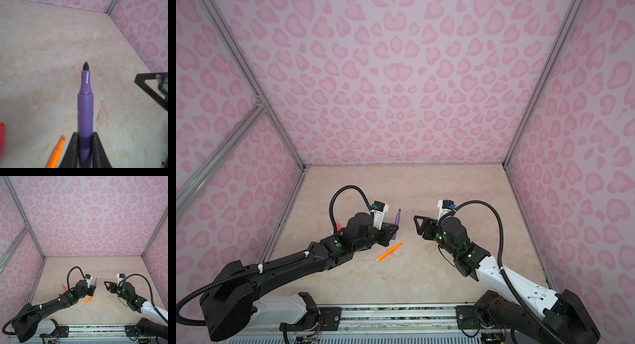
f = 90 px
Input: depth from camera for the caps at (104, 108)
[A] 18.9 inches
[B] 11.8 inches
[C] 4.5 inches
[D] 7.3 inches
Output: [B] 11.8 inches
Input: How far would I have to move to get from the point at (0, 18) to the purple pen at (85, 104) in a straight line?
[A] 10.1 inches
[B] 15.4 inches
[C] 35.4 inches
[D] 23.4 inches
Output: [B] 15.4 inches
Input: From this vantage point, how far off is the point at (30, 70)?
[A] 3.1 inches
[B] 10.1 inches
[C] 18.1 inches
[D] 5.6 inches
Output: [B] 10.1 inches
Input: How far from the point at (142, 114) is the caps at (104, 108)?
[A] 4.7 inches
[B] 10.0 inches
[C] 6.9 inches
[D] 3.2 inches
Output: [C] 6.9 inches
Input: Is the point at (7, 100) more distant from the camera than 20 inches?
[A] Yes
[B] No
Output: [B] No
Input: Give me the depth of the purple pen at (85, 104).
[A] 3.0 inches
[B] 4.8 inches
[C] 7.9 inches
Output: [A] 3.0 inches
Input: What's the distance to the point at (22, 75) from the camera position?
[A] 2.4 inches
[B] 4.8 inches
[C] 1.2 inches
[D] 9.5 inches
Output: [D] 9.5 inches
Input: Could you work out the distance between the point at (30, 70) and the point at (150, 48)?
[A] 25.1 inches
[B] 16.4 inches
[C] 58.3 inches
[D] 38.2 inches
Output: [A] 25.1 inches
